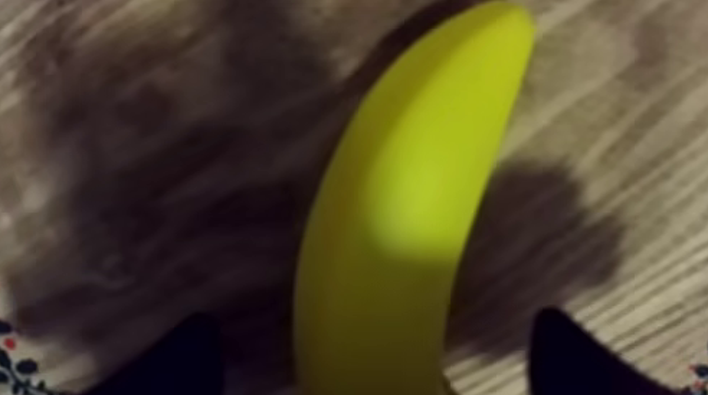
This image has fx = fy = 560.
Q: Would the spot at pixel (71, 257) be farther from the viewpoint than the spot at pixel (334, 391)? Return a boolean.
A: true
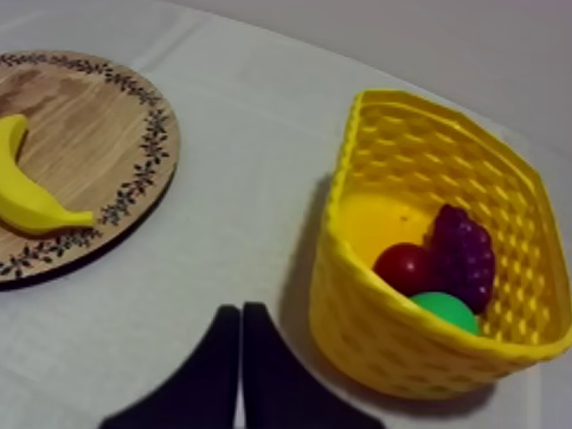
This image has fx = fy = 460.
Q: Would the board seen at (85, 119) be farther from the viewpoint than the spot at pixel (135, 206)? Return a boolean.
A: true
